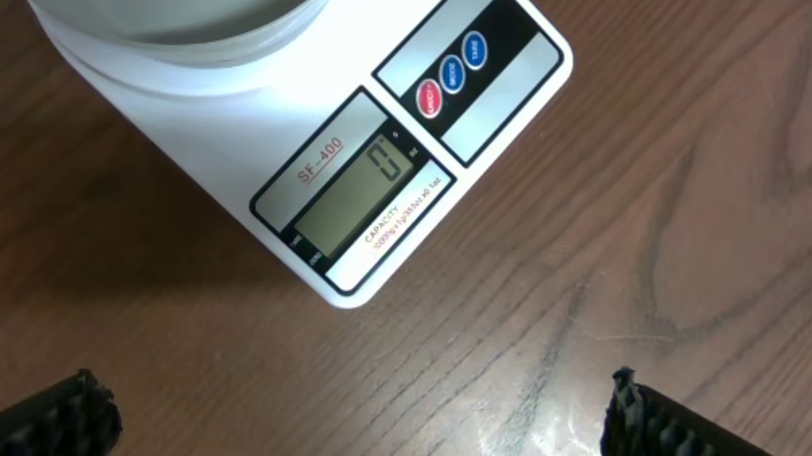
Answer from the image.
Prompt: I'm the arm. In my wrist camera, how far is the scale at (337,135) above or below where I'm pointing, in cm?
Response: up: 1.2

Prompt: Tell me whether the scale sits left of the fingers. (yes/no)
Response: yes

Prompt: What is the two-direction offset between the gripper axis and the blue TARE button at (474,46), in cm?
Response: right: 4.6, then up: 4.4

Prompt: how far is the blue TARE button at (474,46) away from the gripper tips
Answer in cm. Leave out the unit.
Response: 17.3

